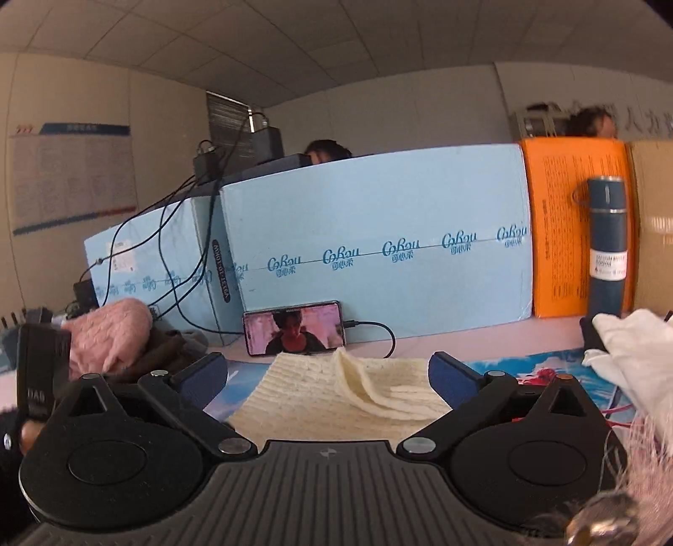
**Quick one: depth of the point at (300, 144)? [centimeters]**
Around 410.6 cm.

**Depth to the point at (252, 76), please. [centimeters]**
Around 300.4 cm.

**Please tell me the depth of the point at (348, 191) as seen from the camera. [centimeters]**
Around 43.2 cm.

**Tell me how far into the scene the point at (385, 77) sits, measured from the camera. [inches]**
Around 138.0 in.

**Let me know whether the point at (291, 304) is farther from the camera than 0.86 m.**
No.

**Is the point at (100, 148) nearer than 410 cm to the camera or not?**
Yes.

